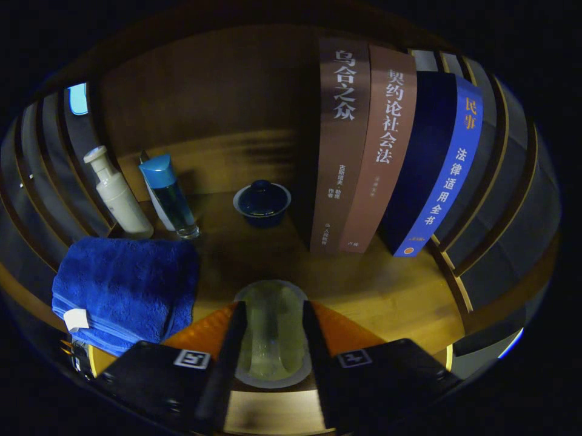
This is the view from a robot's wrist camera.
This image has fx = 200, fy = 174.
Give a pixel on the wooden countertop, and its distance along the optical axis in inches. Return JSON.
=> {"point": [387, 290], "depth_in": 7.8}
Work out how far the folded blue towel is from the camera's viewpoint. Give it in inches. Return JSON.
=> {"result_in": 4.9}
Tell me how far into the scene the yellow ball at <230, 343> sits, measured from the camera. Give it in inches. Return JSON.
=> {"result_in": null}
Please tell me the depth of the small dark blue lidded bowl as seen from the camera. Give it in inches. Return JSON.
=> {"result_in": 9.6}
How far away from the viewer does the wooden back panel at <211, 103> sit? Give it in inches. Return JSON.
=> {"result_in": 8.7}
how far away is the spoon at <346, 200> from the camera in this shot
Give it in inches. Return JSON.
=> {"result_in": null}
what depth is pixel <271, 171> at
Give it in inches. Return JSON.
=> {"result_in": 12.6}
